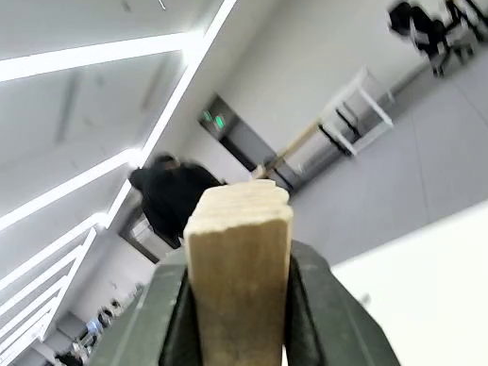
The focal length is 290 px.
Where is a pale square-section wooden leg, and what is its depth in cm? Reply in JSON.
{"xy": [238, 232], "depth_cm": 6.6}
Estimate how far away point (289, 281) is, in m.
0.076
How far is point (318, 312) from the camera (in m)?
0.061
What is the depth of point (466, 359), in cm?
31.2
